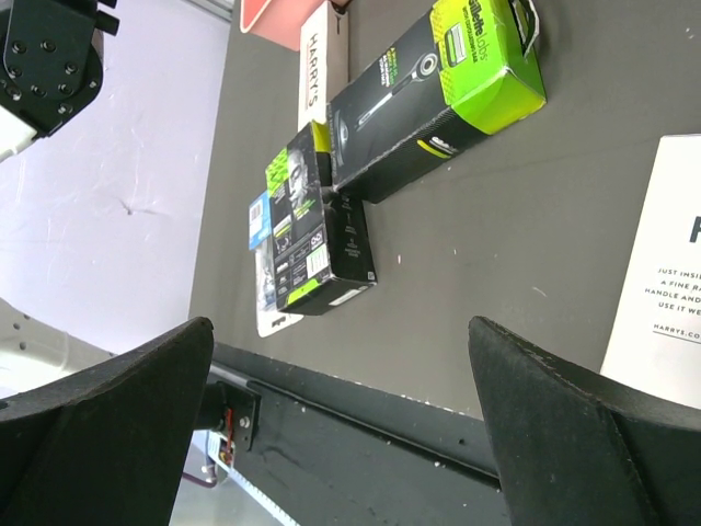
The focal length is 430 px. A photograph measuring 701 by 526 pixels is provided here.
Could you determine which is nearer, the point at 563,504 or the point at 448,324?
the point at 563,504

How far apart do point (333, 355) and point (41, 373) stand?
28.3 cm

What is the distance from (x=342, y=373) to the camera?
42.9cm

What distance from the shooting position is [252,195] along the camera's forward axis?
66.2cm

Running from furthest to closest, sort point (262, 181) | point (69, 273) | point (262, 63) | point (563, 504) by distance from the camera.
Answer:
point (69, 273), point (262, 63), point (262, 181), point (563, 504)

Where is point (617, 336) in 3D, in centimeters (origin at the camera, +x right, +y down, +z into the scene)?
(13.4, 3.5, 21.3)

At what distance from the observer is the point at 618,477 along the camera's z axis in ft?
0.222

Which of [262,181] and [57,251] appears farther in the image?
[57,251]

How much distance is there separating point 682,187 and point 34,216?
0.882 metres

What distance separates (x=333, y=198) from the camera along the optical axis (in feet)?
1.360

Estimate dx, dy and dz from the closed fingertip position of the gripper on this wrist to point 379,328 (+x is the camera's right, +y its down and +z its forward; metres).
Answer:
(0.031, 0.037, 0.249)

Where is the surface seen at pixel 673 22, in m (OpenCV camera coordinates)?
(0.185, -0.140, 0.244)

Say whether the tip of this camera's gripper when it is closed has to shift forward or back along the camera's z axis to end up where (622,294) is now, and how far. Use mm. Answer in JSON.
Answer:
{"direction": "forward", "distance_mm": 65}

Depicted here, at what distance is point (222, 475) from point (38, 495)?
23.64 inches

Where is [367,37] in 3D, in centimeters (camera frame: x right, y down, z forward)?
(1.9, -25.8, 48.2)

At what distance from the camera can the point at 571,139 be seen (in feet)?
0.923

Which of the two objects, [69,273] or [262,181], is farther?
[69,273]

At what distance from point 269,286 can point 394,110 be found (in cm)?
28.3

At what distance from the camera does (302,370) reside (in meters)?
0.499

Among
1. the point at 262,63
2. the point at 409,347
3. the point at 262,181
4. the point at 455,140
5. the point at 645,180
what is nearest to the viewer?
the point at 645,180

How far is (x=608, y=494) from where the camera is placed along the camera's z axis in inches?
2.77

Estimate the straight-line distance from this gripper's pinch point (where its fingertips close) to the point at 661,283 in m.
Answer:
0.160

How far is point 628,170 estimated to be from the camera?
0.251m

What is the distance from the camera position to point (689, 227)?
195 millimetres

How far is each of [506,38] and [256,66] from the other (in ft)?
1.831

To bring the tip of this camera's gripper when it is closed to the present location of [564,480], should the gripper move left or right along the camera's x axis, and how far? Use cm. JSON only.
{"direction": "right", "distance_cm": 4.6}

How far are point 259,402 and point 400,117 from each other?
38.7cm
